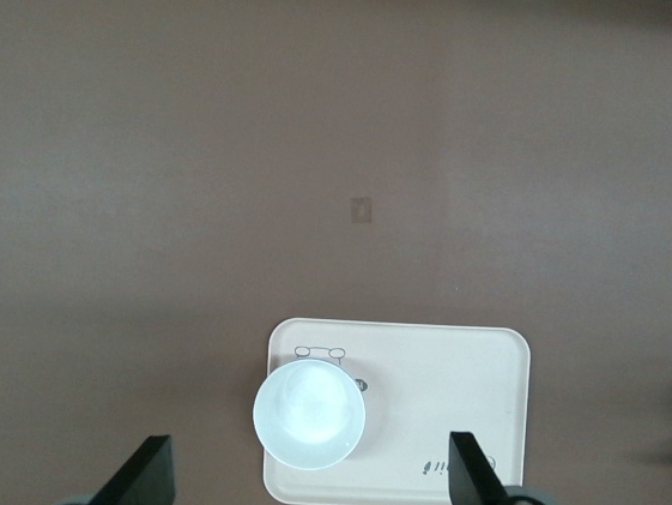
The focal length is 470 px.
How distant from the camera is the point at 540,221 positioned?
54.5 centimetres

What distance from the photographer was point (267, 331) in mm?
547

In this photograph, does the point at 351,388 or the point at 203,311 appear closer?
the point at 351,388

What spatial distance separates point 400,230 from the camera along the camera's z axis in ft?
1.79

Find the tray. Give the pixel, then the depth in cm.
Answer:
[459, 394], 54.2 cm

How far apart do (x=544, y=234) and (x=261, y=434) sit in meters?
0.39

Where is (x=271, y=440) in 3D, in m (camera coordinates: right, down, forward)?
(-0.070, 0.203, 0.495)

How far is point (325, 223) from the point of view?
1.798 feet

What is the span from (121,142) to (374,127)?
0.977 ft

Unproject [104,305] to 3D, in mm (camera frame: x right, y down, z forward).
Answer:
(-274, 63, 550)

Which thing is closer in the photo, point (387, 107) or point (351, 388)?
point (351, 388)

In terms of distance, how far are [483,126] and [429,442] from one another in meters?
0.38

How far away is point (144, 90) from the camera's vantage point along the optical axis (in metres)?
0.55

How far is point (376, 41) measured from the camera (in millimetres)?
549

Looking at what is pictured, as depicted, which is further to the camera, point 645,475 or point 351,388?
point 645,475

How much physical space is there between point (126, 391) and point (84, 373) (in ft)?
0.18

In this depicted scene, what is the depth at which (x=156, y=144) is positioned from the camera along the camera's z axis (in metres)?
0.55

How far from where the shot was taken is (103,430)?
54.8 cm
